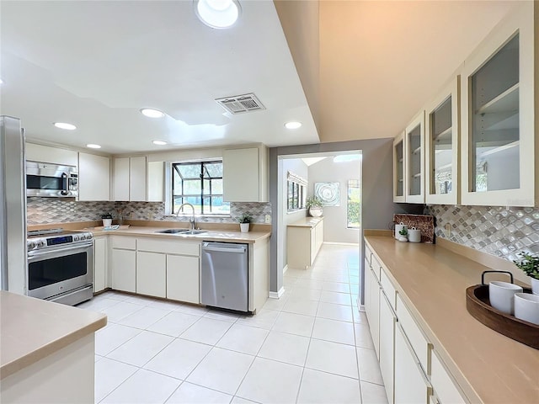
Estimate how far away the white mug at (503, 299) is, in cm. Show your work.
Endpoints: (488, 291), (522, 291)
True size: about 13.3 cm
Apparent size = 522 - 488 = 34 px
Focal length: about 220 px
Distance from the camera = focal length * true size / apparent size = 220 * 13.3 / 34 = 86.1 cm
